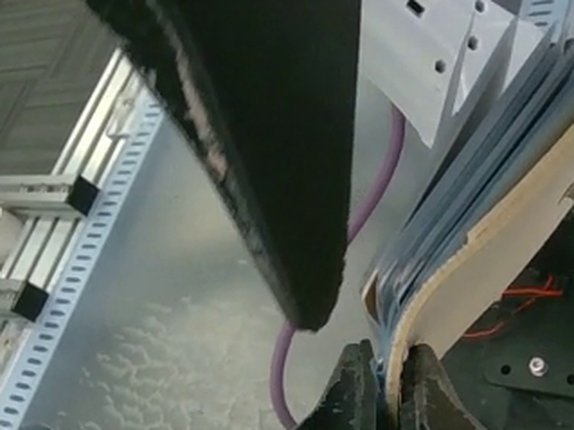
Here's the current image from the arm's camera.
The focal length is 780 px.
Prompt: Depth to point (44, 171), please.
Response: I'd estimate 2379 mm.

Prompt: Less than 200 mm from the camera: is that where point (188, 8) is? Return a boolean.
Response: true

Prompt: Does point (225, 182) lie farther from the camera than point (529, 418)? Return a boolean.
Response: false

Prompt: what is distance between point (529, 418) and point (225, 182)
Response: 351 mm

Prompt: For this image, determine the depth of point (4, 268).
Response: Estimated at 779 mm.

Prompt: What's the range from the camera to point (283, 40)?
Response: It's 137 mm away.

